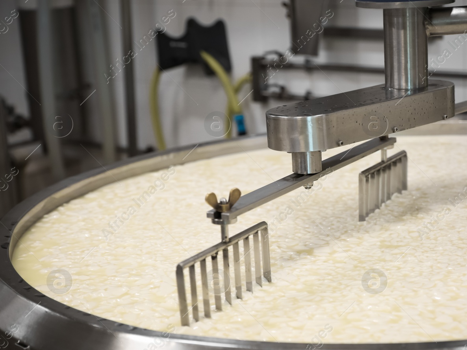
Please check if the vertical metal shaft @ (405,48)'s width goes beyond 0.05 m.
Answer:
Yes
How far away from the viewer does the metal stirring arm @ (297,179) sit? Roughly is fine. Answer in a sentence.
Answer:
The camera is separated from the metal stirring arm @ (297,179) by 2.3 m.
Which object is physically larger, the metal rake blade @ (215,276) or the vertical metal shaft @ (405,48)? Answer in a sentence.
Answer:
Taking the vertical metal shaft @ (405,48) and the metal rake blade @ (215,276) at their real sizes, the bigger is the metal rake blade.
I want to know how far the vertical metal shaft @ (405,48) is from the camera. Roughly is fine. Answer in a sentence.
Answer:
The camera sees the vertical metal shaft @ (405,48) at a depth of 2.5 m.
